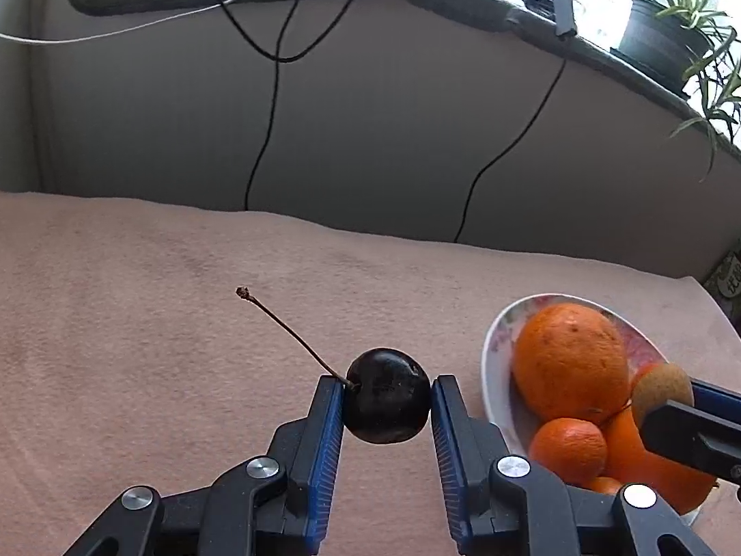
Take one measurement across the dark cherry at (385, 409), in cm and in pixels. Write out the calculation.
Real size ≈ 2.7 cm
Edges: (381, 443), (393, 349)
Size in the image = sqrt((393 - 381)^2 + (443 - 349)^2) = 95 px
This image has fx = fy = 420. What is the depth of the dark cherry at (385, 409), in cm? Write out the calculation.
Distance from the camera = focal length * real size / size in the image = 420 * 2.7 / 95 = 11.9 cm
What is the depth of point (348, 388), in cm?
11.5
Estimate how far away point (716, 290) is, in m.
0.723
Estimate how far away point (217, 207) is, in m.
0.415
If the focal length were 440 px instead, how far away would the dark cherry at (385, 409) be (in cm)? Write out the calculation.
Distance from the camera = focal length * real size / size in the image = 440 * 2.7 / 95 = 12.5 cm
